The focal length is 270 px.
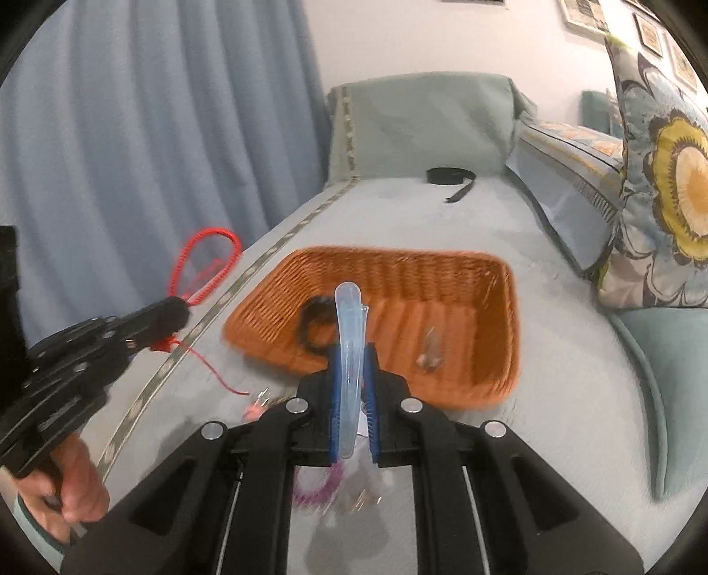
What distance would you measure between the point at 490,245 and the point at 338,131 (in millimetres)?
880

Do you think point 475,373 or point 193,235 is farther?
point 193,235

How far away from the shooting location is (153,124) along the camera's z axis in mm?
432

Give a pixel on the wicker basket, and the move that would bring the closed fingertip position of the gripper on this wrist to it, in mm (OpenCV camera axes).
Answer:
(487, 265), offset (153, -62, 155)

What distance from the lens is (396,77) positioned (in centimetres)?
85.7

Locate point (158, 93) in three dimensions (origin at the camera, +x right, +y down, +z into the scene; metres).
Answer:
(-0.467, -0.466, 0.400)

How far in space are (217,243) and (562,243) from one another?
0.823 metres

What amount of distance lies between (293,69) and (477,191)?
889 mm

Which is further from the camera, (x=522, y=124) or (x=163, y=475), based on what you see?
(x=522, y=124)

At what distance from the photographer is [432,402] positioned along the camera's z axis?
6.64 inches

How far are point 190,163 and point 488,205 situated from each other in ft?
2.502

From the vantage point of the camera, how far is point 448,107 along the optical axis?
0.838 metres

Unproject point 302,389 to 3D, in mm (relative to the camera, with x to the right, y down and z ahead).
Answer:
(-17, 35, 89)

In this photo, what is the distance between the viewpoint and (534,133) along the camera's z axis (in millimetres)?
626

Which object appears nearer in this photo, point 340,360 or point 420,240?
point 340,360

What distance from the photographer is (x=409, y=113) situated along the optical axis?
2.953 ft

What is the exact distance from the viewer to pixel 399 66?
905 mm

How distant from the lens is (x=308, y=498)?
169 millimetres
